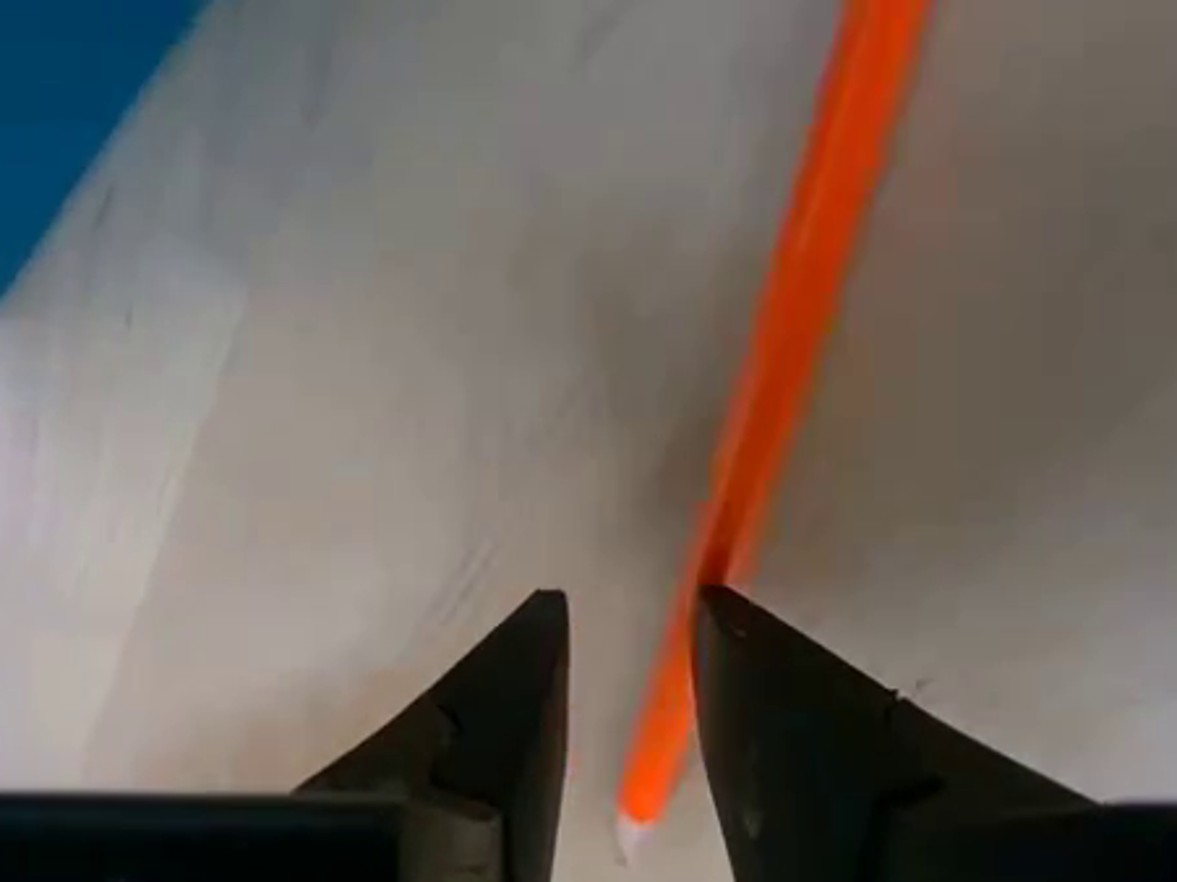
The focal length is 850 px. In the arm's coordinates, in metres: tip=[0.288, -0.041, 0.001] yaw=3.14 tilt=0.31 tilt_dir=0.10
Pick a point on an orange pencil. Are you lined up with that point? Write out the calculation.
Orange pencil: pixel (867, 74)
Where the gripper would land: (646, 575)
Offset right in the image ≈ 0.022 m
Offset up in the image ≈ 0.065 m
Image right, in the arm's axes = (cos(yaw), sin(yaw)) = (cos(3.14), sin(3.14)) = (-1.000, 0.002)
Image up, in the arm's axes = (-sin(yaw), cos(yaw)) = (-0.002, -1.000)
Move = offset right × image right + offset up × image up = 0.022 × (-1.000, 0.002) + 0.065 × (-0.002, -1.000) = (-0.022, -0.065) m
Target = tip + move = (0.288, -0.041) + (-0.022, -0.065) = (0.266, -0.106) m
Distance to move = √((-0.022)² + (-0.065)²) = 0.069 m
Lined up (within 0.02 m)? 0.069 ≥ 0.02, so no
